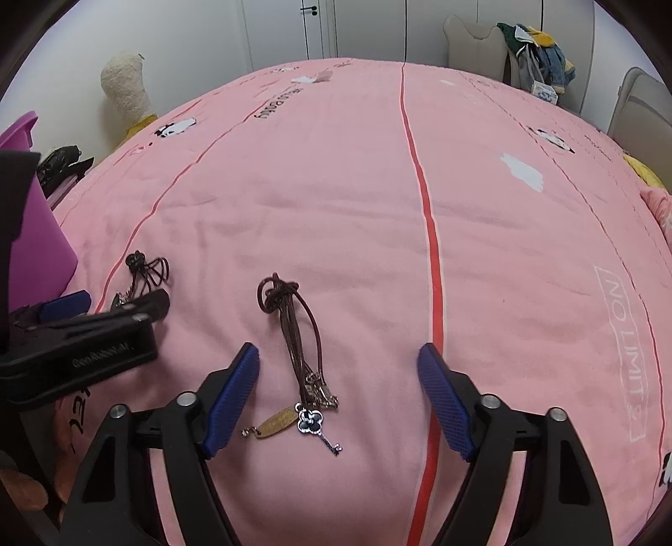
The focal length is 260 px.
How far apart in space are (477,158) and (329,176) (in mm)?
175

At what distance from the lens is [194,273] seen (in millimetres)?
151

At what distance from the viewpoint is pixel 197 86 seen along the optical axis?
4.920ft

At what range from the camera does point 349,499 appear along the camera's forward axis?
0.263ft

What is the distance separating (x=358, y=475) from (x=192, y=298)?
13.2cm

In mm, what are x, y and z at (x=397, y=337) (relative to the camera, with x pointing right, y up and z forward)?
(29, -25, 123)

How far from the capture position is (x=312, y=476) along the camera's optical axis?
87mm

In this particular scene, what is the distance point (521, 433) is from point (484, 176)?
236 mm

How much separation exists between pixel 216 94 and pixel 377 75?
445 mm

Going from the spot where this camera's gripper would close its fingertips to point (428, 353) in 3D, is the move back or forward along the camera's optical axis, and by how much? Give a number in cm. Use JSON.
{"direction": "back", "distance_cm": 2.4}

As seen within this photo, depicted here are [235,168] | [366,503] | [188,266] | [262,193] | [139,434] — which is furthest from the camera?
[235,168]

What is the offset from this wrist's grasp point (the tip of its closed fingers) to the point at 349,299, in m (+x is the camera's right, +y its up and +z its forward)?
(0.005, 0.030, 0.007)

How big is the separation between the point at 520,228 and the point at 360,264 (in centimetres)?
13.9

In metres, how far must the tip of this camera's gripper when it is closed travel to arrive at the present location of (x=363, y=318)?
0.023

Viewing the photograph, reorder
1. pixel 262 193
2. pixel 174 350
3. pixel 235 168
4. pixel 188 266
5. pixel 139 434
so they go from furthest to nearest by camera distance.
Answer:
pixel 235 168 > pixel 262 193 > pixel 188 266 > pixel 174 350 > pixel 139 434

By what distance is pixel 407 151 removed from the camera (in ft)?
0.768

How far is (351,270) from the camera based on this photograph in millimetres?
147

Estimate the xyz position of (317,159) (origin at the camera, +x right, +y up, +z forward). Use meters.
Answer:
(-0.019, 0.121, 0.225)

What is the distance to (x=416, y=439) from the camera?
9.4 cm

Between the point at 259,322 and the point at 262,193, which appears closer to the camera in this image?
the point at 259,322

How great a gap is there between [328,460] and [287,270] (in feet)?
0.343

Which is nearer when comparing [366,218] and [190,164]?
[366,218]

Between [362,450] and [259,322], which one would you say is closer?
[362,450]

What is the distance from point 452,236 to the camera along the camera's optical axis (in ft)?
0.528

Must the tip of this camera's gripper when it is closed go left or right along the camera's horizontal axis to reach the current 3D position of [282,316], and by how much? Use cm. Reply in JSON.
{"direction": "left", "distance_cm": 2.9}

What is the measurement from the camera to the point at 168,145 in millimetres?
299

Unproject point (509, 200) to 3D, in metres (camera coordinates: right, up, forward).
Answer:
(0.157, 0.079, 0.188)
